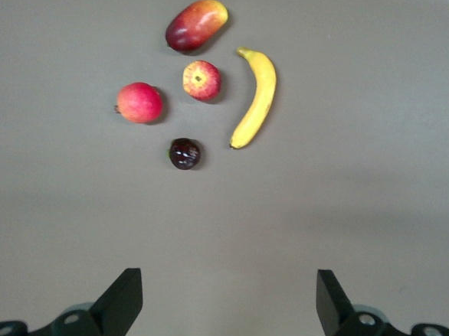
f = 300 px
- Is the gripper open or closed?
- Open
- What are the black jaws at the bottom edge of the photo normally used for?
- They are used for grasping and picking up objects.
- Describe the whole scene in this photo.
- Several pieces of fruit, in reds, yellow and a dark purple, lie spread out on a plain grey surface. Two black gripper fingers reach in from the bottom corners, and neither is touching anything.
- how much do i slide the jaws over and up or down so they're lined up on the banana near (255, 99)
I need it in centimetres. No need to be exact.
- Jog 2 centimeters right and 16 centimeters up.
